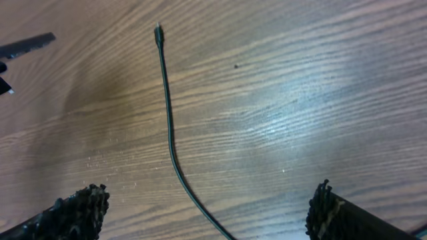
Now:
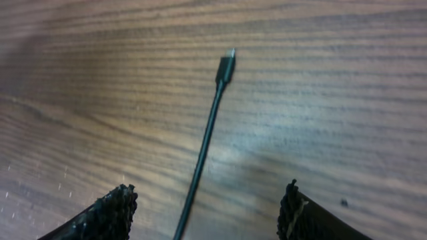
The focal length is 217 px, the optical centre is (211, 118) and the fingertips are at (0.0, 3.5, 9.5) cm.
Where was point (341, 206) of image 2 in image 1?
[235, 68]
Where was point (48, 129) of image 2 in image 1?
[91, 116]
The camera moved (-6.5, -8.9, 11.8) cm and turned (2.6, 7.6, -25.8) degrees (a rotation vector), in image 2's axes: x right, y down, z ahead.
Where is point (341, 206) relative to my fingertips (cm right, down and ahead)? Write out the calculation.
Match in image 1: (235, 68)
Lens distortion: small
Corrected for the turn = (235, 68) rotated by (-2.6, -7.6, 25.8) degrees = (224, 87)
Disparity in y = 87 - 206 = -119 px
Pixels from centre = 87 - 118 = -31 px
Depth = (focal length × move down - pixels from centre × move ahead) / disparity = (217 × (-8.9) - (-31) × 11.8) / (-119) = (-1931.3 - (-365.8)) / (-119) = -1565.5 / (-119) = 13.2 cm
Right of the camera = (x - centre x) × depth / focal length = (341 - 211) × 13.2 / 217 = 7.9 cm
Down from the camera = (y - centre y) × depth / focal length = (206 - 118) × 13.2 / 217 = 5.4 cm
From the fingertips = (right, down, depth) - fingertips = (7.9, 5.4, 13.2) - (0.0, 3.5, 9.5) = (7.9, 1.9, 3.7) cm
If I closed now, would that point be between the fingertips? no
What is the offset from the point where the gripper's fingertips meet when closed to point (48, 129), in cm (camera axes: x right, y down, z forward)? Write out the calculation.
Match in image 1: (91, 116)
Lens distortion: small
Corrected for the turn = (91, 116) rotated by (-2.6, -7.6, 25.8) degrees = (64, 63)
Disparity in y = 63 - 129 = -66 px
Pixels from centre = 63 - 118 = -55 px
Depth = (focal length × move down - pixels from centre × move ahead) / disparity = (217 × (-8.9) - (-55) × 11.8) / (-66) = (-1931.3 - (-649)) / (-66) = -1282.3 / (-66) = 19.4 cm
Right of the camera ≈ -14.8 cm
Down from the camera ≈ 0.9 cm
From the fingertips = (right, down, depth) - fingertips = (-14.8, 0.9, 19.4) - (0.0, 3.5, 9.5) = (-14.8, -2.6, 9.9) cm
If I closed now, would that point be between the fingertips? no
